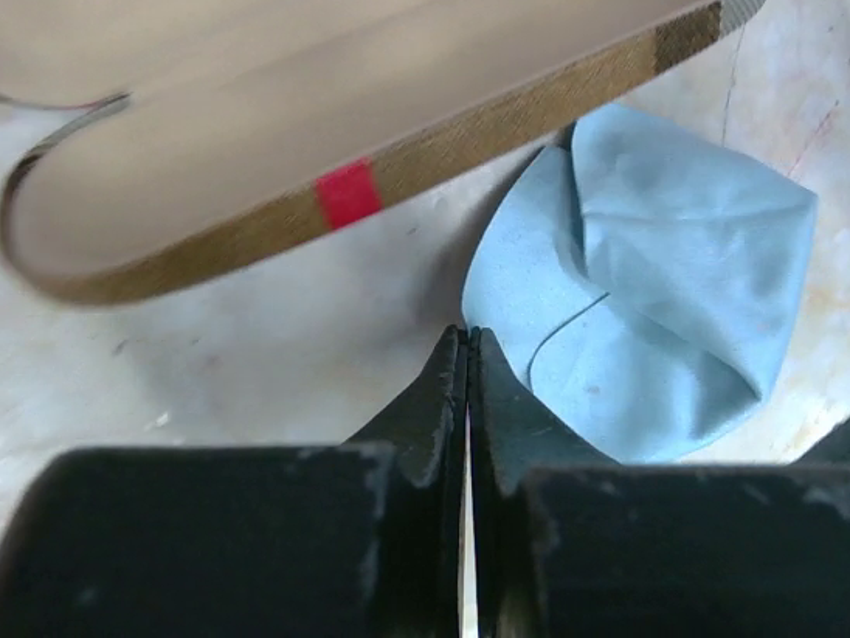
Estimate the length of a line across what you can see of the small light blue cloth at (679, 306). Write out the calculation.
Physical size ~ 7.9 cm
Edge pixels: (495, 215), (782, 358)
Size in the image = sqrt((782 - 495)**2 + (358 - 215)**2) = 321 px
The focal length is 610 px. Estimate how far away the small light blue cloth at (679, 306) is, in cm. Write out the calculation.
Depth = focal length * physical size / size in the image = 610 * 7.9 / 321 = 15.0 cm
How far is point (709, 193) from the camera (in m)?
0.152
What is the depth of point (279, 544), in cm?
3.1
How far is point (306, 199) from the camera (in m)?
0.095
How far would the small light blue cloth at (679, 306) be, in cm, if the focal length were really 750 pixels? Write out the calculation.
Depth = focal length * physical size / size in the image = 750 * 7.9 / 321 = 18.5 cm
